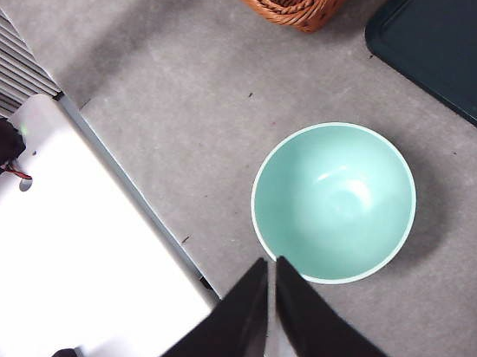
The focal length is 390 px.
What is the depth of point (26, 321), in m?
0.402
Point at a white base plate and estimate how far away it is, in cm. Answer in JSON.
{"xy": [64, 256], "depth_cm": 41.0}
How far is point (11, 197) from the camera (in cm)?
45.9
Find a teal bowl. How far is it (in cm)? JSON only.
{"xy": [334, 202], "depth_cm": 32.9}
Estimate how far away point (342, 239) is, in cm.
31.4
